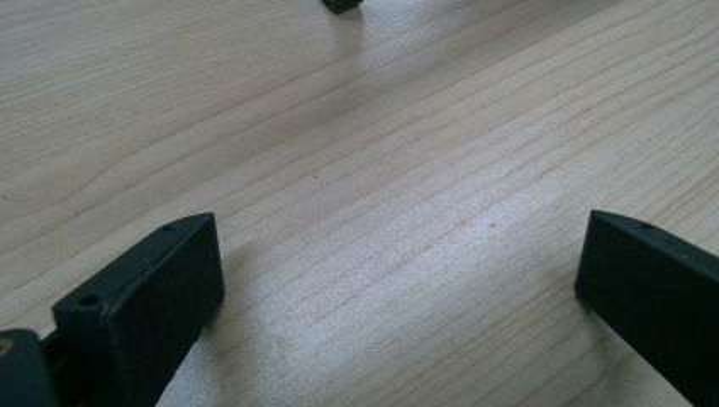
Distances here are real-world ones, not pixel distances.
(1) Report the point-to-point distance between the spot at (299, 190) and the spot at (72, 134).
Solution: That's roughly 10.9 centimeters.
(2) Depth reading at the spot at (433, 290)?
Solution: About 13.1 centimeters.
(3) From the spot at (553, 185), how far is the spot at (655, 109)?
Solution: My estimate is 6.9 centimeters.
(4) please estimate depth for the spot at (553, 185)
Solution: 15.0 centimeters from the camera.
